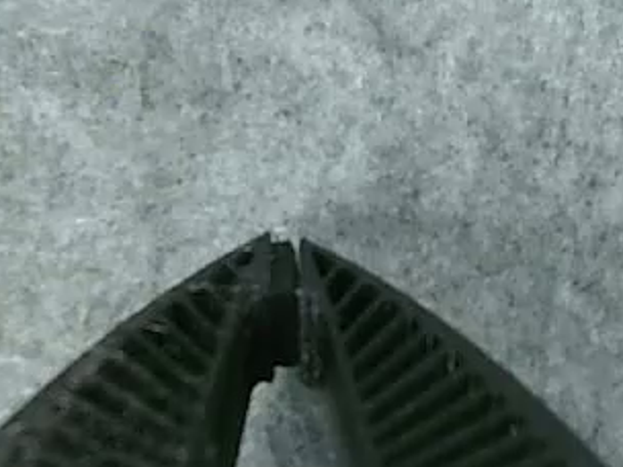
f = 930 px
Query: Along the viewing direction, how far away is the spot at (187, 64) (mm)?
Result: 134
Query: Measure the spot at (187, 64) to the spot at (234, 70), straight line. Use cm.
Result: 0.7
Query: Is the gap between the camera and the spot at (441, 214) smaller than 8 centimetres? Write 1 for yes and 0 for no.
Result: 0
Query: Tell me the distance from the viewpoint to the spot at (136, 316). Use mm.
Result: 111
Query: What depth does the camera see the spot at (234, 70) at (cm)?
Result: 13.4
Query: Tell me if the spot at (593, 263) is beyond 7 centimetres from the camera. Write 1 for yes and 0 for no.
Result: 1
